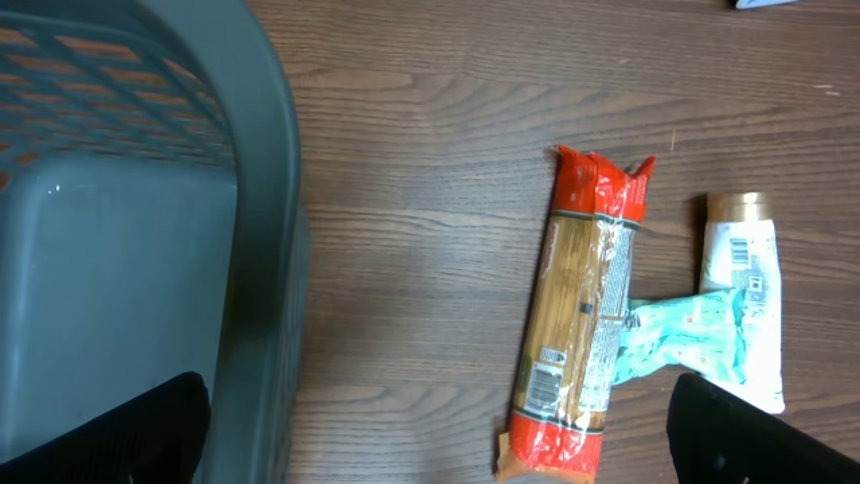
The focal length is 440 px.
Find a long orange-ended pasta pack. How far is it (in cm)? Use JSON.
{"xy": [551, 442], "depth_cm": 37.7}
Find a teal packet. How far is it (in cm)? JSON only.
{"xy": [685, 330], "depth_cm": 38.6}
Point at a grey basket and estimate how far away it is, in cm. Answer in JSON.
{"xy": [148, 113], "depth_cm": 22.6}
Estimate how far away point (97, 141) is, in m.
0.300
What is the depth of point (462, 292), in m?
0.404
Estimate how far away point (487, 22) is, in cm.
40.3
